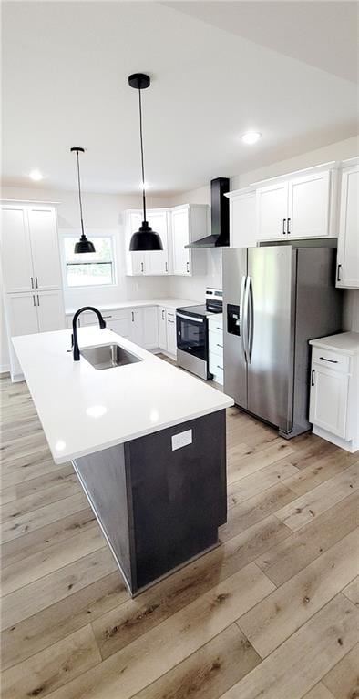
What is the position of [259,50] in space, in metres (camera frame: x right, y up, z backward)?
(0.41, 1.54, -1.86)

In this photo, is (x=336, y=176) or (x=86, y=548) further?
(x=336, y=176)

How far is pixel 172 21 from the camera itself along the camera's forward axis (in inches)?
63.8

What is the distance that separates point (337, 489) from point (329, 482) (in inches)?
3.1

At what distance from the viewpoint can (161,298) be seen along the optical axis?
638 centimetres

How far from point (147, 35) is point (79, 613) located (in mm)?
2788

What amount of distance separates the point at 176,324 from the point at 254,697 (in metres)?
4.26

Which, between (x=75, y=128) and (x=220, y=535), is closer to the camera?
(x=220, y=535)

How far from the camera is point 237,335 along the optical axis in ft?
12.1

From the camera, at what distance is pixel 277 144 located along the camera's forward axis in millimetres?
3361

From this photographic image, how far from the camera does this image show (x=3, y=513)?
2.45 m

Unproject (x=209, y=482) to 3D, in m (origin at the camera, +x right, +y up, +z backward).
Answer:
(0.16, -0.73, -1.96)

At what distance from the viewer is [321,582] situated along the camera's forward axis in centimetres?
185

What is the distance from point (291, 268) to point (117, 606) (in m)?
2.54

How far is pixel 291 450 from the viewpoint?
3076 mm

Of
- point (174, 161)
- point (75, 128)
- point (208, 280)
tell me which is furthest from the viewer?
point (208, 280)

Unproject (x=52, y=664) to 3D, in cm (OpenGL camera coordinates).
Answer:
(-53, -132, -151)

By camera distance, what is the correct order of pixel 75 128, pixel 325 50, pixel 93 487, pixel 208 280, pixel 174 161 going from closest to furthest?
pixel 325 50, pixel 93 487, pixel 75 128, pixel 174 161, pixel 208 280

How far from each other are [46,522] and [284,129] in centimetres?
348

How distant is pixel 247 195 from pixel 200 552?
3.49 metres

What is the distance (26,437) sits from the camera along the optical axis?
3490 millimetres

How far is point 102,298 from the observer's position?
5.93m

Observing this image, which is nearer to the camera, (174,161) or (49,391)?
(49,391)
